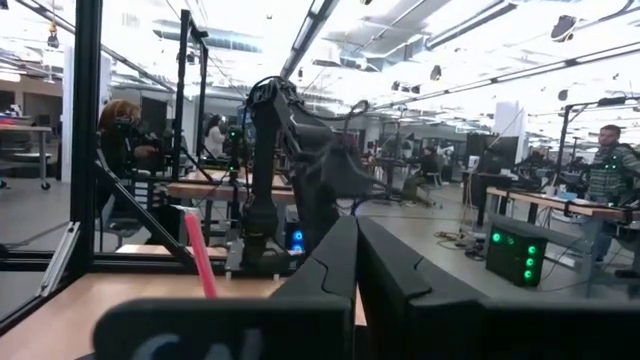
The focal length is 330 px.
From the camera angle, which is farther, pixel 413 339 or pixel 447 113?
pixel 447 113

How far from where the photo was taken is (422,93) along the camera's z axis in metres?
4.507

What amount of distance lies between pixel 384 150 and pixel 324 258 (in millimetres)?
4601

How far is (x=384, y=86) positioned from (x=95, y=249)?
4319 mm

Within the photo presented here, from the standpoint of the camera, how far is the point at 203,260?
0.599ft

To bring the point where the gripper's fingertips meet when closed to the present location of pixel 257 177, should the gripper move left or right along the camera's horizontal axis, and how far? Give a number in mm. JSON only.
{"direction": "left", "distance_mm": 144}

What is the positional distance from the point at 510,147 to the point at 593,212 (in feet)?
3.442

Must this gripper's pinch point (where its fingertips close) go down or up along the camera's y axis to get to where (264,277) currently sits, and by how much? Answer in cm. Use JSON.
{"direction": "down", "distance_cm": 20.7}

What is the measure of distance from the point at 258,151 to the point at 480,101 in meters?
4.567

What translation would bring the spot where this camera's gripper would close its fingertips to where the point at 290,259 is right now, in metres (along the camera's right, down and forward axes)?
(-0.074, 0.172, 0.618)

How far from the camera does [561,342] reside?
0.033 m

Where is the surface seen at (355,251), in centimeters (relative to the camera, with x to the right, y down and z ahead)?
(0.9, 1.9, 7.9)

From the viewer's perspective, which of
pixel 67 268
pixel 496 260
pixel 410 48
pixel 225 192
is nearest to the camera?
pixel 67 268

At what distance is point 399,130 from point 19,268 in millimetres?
4425

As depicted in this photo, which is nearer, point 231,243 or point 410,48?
point 231,243

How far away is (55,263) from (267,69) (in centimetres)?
377.0

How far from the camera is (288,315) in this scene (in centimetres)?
3.3

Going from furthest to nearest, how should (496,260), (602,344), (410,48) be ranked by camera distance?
1. (410,48)
2. (496,260)
3. (602,344)

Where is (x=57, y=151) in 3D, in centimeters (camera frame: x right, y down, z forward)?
(-273.6, -25.0, 332.2)

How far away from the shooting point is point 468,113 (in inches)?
179.01

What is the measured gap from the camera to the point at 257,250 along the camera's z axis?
72.1 centimetres

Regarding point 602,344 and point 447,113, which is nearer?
point 602,344

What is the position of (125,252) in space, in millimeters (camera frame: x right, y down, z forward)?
(-415, 166, 683)

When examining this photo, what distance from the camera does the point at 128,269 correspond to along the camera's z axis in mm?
645

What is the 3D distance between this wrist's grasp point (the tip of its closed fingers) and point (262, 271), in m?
0.644

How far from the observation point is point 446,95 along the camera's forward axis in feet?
14.756

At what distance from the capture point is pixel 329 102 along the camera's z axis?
175.35 inches
